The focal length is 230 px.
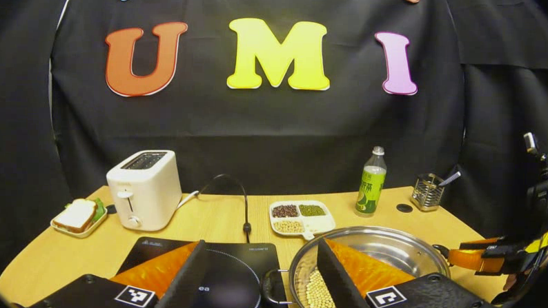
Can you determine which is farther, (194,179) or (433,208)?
(194,179)

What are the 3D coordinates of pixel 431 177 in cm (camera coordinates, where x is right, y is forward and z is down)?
(50.2, 57.2, 8.8)

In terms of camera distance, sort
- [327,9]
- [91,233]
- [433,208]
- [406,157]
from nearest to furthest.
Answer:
[91,233] → [433,208] → [327,9] → [406,157]

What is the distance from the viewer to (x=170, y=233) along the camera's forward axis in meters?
0.446

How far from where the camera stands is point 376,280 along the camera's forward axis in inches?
3.45

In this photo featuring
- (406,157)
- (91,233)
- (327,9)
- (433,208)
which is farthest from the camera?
(406,157)

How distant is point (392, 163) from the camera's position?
78.7cm

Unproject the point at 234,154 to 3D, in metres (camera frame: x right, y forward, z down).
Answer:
(-0.131, 0.722, 0.000)

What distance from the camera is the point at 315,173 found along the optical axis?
76.2cm

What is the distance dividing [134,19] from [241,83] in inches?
20.64

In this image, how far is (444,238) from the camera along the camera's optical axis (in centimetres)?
42.1

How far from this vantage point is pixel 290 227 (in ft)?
1.600

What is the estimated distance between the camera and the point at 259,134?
71.3 centimetres

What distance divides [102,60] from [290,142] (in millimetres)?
782

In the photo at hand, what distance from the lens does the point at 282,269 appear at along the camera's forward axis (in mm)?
362

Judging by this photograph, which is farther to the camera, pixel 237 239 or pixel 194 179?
pixel 194 179

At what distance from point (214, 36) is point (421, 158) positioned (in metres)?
0.979

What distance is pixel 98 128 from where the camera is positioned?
0.619 metres

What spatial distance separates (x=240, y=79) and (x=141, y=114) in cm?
37.0

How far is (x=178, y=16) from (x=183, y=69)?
0.240 metres

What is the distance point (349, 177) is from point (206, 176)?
20.38 inches

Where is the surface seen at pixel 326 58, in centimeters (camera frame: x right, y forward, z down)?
(18.3, 68.6, -37.4)
